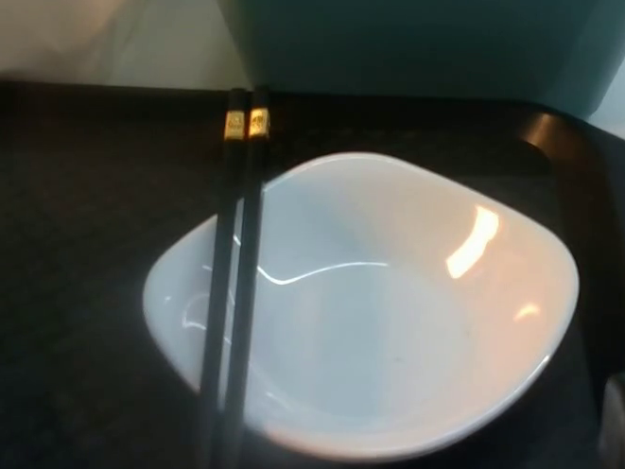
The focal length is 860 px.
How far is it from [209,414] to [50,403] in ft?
0.207

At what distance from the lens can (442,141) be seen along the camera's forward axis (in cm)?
39.7

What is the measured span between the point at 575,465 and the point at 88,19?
0.294 metres

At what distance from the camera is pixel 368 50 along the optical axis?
384 mm

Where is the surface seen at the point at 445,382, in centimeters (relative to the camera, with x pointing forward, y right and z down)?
(28.7, 4.5, 5.0)

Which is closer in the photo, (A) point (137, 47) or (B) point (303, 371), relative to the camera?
(B) point (303, 371)

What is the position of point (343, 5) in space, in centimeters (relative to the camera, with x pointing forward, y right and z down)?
(36.1, 1.3, -9.7)

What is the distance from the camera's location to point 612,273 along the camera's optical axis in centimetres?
30.5

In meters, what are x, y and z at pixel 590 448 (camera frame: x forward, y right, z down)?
(0.270, 0.089, 0.069)

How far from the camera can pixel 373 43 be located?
0.380 meters

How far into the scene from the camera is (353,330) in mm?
308

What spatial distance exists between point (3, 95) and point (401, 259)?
8.87 inches

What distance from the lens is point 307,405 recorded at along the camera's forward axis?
283 mm

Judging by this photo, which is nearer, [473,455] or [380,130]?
[473,455]

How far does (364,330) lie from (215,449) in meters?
0.069

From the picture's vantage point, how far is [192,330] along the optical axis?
28.1cm

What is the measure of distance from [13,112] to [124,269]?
0.437 ft

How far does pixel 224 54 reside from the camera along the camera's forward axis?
47.2 centimetres

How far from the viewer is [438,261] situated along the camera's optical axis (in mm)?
325

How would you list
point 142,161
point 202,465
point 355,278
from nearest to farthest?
point 202,465 < point 355,278 < point 142,161

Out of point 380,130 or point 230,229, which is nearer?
point 230,229

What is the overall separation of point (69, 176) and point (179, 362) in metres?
0.153

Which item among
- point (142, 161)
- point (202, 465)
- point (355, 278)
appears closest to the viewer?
point (202, 465)
